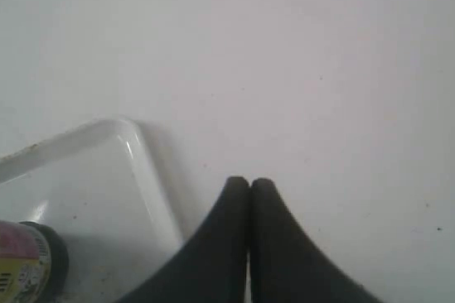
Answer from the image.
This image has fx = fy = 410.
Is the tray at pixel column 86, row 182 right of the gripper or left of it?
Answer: left
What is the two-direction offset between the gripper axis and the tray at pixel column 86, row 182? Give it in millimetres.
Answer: 131 mm left and 107 mm down
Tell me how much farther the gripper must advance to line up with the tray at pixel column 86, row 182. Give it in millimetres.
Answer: 194 mm
